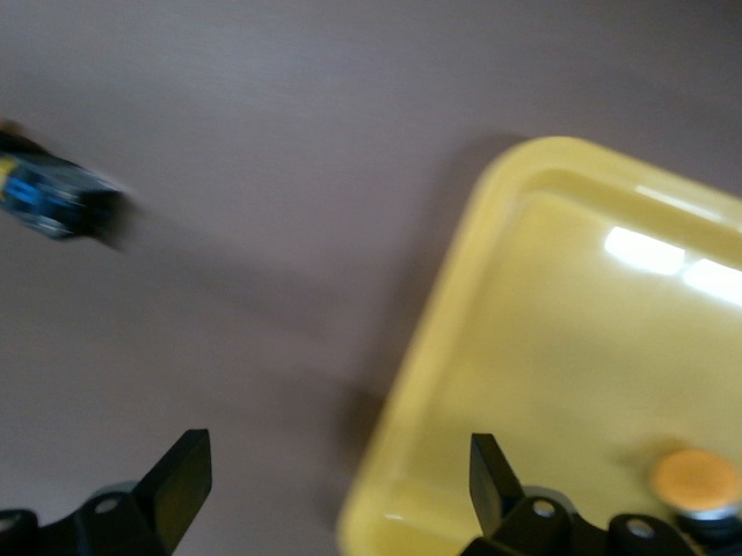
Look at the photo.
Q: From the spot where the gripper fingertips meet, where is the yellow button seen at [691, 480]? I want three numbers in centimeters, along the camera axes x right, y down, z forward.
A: (18.7, 5.1, 8.3)
